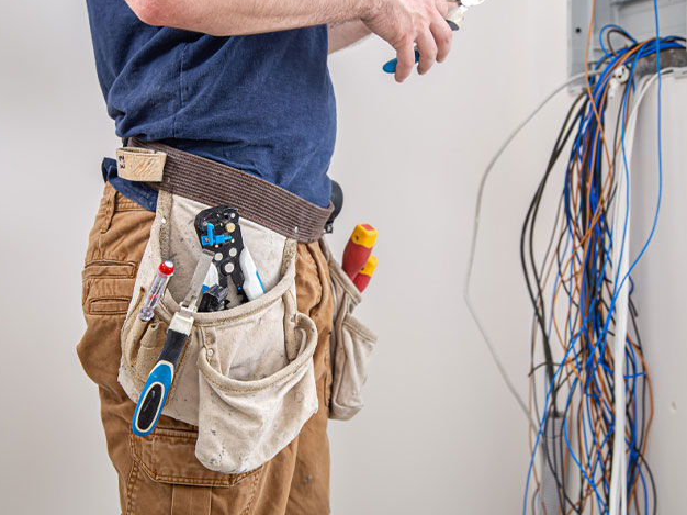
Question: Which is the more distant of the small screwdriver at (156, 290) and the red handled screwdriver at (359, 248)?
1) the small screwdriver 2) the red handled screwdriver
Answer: 2) the red handled screwdriver

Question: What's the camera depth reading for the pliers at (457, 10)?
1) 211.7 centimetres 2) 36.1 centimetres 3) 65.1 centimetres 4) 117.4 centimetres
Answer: 4) 117.4 centimetres

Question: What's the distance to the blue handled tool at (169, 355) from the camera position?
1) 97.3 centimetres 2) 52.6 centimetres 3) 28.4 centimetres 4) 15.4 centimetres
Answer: 1) 97.3 centimetres

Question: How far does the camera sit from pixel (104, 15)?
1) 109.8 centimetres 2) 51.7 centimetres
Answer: 1) 109.8 centimetres

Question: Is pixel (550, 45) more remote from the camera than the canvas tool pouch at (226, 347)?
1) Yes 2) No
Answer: 1) Yes

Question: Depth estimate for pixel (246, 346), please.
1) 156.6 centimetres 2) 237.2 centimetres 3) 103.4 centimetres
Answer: 3) 103.4 centimetres

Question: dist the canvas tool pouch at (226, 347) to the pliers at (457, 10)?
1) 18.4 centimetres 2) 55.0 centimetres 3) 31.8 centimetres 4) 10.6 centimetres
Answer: 2) 55.0 centimetres

